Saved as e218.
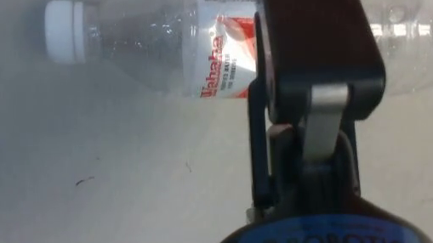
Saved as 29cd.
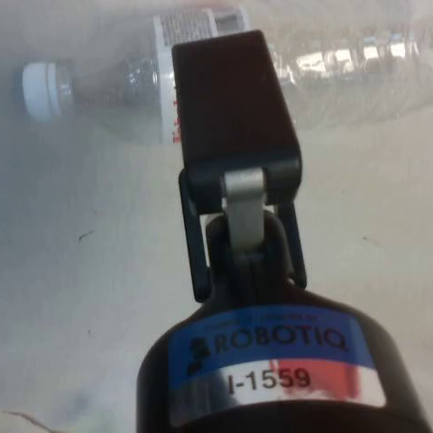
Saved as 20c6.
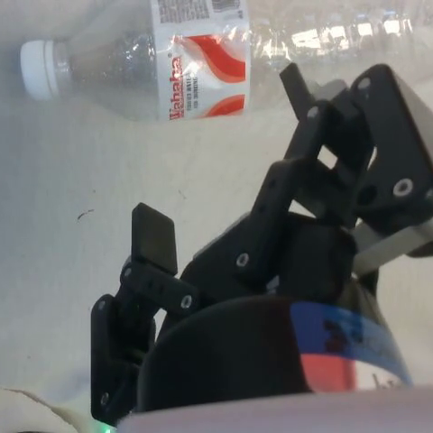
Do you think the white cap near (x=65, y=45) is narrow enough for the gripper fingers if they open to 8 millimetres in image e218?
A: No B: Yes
A
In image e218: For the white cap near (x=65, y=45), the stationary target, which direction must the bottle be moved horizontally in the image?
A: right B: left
B
